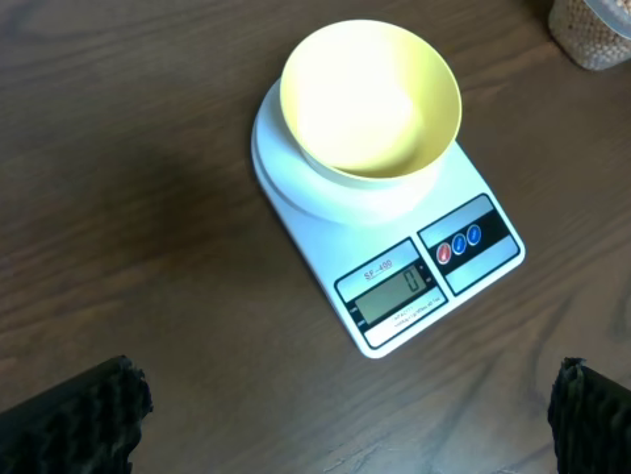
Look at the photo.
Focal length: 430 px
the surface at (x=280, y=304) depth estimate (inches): 12.4
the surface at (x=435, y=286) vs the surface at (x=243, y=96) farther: surface at (x=243, y=96)
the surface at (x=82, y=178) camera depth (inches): 13.3
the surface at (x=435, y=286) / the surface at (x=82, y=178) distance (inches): 10.9
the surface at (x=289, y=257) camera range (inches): 12.8
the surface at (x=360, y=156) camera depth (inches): 12.2
